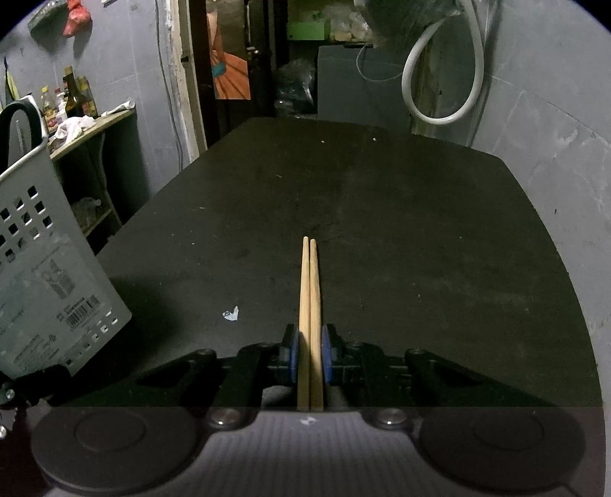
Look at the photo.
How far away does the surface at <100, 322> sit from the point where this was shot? 15.2 centimeters
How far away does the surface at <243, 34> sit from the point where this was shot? 112.4 centimeters
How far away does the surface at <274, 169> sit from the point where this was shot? 33.3 centimeters
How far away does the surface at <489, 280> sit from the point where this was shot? 20.8 centimeters
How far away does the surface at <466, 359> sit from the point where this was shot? 16.0 centimeters
